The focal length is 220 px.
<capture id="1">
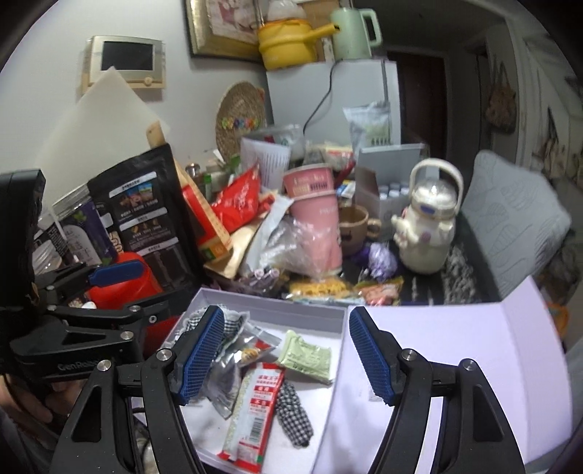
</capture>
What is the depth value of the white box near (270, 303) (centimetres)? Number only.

29.7

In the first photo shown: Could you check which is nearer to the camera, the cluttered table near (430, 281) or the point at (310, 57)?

cluttered table near (430, 281)

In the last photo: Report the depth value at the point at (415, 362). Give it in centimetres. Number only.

6.8

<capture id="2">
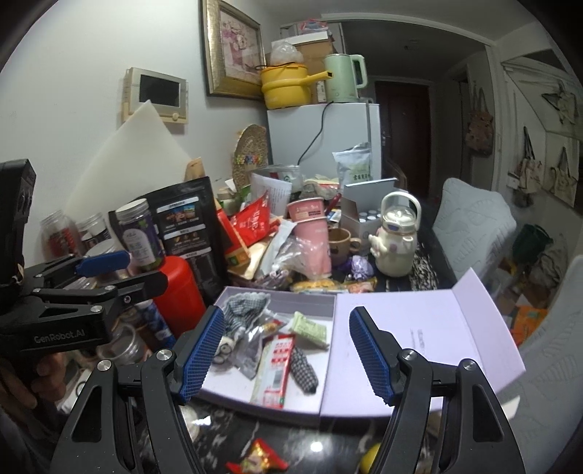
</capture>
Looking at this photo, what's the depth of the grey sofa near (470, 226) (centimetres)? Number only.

48.9

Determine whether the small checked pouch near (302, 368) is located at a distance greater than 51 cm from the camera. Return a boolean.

false

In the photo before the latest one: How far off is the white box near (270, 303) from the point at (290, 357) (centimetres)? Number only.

8.4

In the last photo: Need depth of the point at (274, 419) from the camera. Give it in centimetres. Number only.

24.8

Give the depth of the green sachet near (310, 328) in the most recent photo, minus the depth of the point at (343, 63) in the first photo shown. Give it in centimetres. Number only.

-22.3

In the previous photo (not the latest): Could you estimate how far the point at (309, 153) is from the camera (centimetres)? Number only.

49.8

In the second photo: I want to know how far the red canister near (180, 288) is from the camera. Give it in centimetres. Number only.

34.1

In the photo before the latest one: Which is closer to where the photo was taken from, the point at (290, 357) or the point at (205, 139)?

point at (290, 357)

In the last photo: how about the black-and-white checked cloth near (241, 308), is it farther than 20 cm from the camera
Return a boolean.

true

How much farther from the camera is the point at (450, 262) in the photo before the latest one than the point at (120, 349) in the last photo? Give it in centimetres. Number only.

13.1

